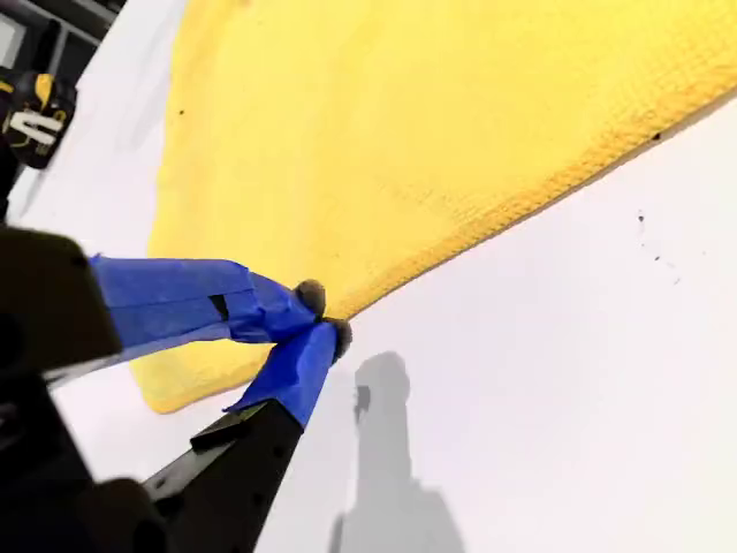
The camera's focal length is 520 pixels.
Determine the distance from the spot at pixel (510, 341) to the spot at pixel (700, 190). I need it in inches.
approx. 2.1 inches
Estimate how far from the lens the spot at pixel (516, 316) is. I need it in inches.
approx. 5.3 inches
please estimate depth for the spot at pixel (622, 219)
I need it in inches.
approx. 4.9 inches
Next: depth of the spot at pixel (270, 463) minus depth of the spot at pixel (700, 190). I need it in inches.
approx. -0.9 inches
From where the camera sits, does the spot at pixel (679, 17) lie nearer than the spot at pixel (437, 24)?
yes
